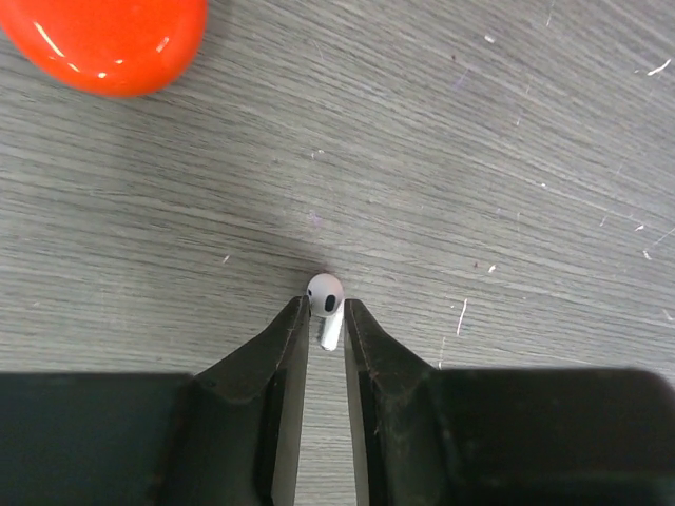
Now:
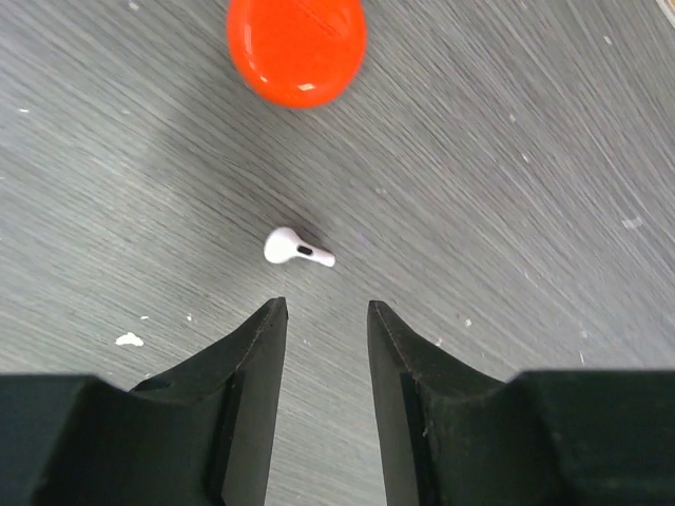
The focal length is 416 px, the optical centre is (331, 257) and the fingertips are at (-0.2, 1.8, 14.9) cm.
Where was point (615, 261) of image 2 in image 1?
[651, 125]
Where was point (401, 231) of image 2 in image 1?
[364, 193]
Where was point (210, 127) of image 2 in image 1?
[59, 159]
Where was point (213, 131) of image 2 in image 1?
[66, 163]
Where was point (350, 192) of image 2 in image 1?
[278, 170]
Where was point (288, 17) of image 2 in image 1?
out of view
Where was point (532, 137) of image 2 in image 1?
[488, 8]
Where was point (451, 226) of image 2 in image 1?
[425, 161]
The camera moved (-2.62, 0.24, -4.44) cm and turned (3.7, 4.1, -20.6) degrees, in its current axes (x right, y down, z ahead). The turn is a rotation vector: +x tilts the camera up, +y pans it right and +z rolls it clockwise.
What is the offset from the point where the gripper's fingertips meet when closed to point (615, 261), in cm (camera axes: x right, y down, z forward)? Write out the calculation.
Match in image 1: (651, 125)
Lens distortion: small
Without the rotation = (651, 125) rotated by (-3.7, -4.1, 20.6) degrees = (623, 267)
Shift in x = 623 − 615 = 8 px, too small to triangulate
Depth ≈ 24.3 cm
Right of the camera ≈ 16.8 cm
Down from the camera ≈ 0.2 cm
Offset = (right, down, depth) − fingertips = (16.8, 0.2, 24.3) − (-0.2, 1.8, 14.9) = (17.0, -1.6, 9.4) cm
Between the fingers? no
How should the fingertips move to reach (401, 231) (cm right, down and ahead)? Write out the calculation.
Match in image 1: (364, 193)
Lens distortion: small
Without the rotation = (364, 193) rotated by (-3.7, -4.1, 20.6) degrees = (350, 230)
Shift in x = 350 − 401 = -51 px
Pixels from centre = 350 − 331 = 19 px
Depth = (focal length × move right − pixels from centre × move ahead) / shift = (416 × (-2.62) − 19 × (-4.44)) / (-51) = (-1089.92 − (-84.36)) / (-51) = -1005.56 / (-51) = 19.7 cm
Right of the camera = (x − centre x) × depth / focal length = (401 − 331) × 19.7 / 416 = 3.3 cm
Down from the camera = (y − centre y) × depth / focal length = (231 − 257) × 19.7 / 416 = -1.2 cm
Offset = (right, down, depth) − fingertips = (3.3, -1.2, 19.7) − (-0.2, 1.8, 14.9) = (3.5, -3.0, 4.8) cm
Between the fingers? no
